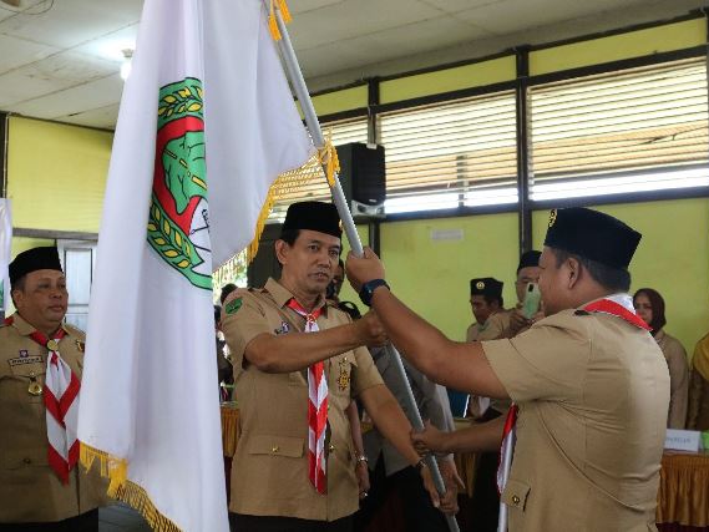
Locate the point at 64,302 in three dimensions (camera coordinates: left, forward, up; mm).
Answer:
(1110, 3020, -138)

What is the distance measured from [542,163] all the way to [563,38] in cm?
106

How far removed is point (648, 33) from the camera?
6.14m

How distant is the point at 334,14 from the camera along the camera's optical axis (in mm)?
6259

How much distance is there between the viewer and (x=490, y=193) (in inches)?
282

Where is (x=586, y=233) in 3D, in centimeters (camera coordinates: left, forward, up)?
(-58, 196, 8)

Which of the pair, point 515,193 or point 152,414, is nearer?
point 152,414

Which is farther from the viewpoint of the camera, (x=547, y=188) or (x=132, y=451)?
(x=547, y=188)

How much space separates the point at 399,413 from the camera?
266 cm

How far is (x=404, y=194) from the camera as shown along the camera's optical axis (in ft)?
25.6

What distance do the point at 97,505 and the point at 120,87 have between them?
6264mm

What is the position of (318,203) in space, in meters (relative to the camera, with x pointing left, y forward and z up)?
(0.12, 2.58, 0.20)

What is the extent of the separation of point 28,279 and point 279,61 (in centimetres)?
160

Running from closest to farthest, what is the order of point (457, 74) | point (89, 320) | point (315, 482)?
1. point (89, 320)
2. point (315, 482)
3. point (457, 74)

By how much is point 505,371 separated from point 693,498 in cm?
278

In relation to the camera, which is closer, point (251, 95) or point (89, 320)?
point (89, 320)

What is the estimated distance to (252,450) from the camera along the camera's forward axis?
2.35m

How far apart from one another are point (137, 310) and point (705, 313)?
5366mm

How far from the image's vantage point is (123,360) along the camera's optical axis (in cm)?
149

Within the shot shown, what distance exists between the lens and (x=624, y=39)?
6.26m

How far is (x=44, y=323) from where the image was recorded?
2.99 meters

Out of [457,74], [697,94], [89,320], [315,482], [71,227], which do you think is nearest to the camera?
[89,320]

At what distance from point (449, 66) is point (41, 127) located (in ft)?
17.0
